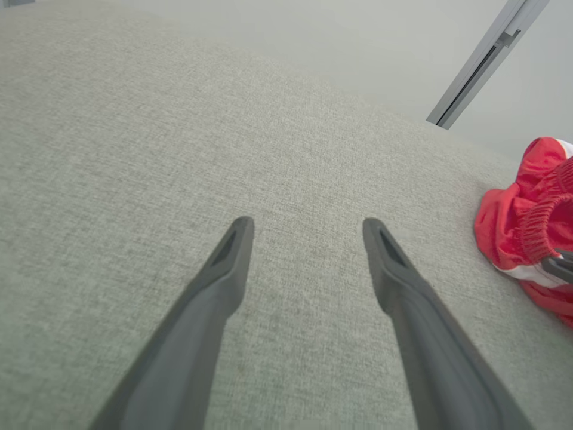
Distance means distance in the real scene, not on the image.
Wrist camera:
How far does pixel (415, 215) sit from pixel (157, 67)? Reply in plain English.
0.238 meters or so.
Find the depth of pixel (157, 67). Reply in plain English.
Close to 0.247 meters.
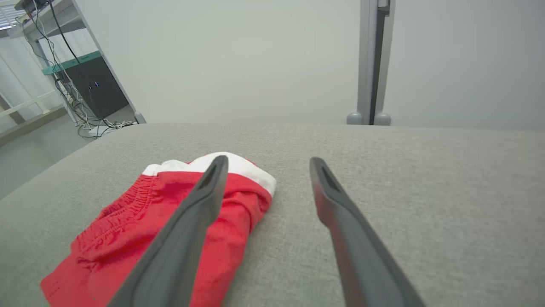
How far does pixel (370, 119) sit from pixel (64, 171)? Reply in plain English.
0.692 meters or so.
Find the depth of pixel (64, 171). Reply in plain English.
Close to 0.360 meters.
